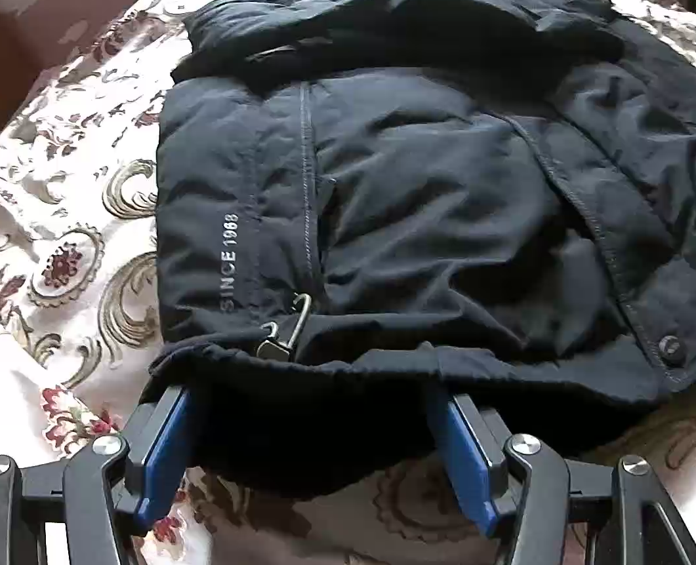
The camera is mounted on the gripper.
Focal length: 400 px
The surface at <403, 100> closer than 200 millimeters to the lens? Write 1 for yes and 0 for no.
0
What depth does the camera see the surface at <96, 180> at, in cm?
Estimated at 27.5 centimeters.
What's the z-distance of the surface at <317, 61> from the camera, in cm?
Approximately 27.0 centimeters.
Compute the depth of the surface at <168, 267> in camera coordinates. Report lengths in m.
That's 0.198 meters.
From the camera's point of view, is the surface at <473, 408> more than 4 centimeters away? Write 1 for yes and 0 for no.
1
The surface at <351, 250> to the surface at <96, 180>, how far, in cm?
My estimate is 23.6 centimeters.
